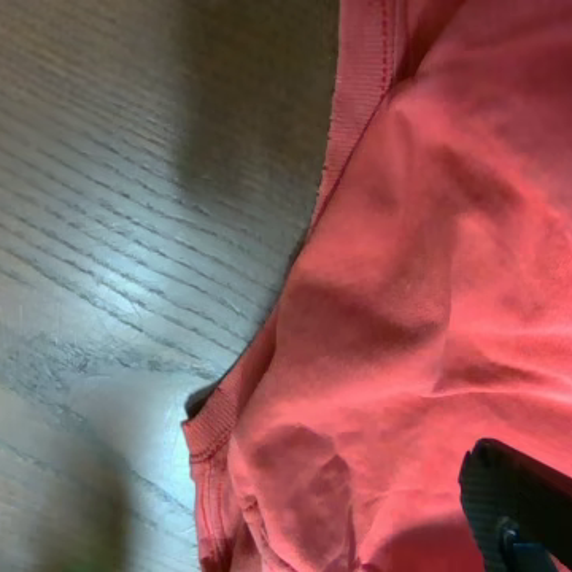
> Is the target, the red cloth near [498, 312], left or right of where the fingers are?
right
> Along the viewing direction, how far away is the red cloth? In centimetres, please.
17.2
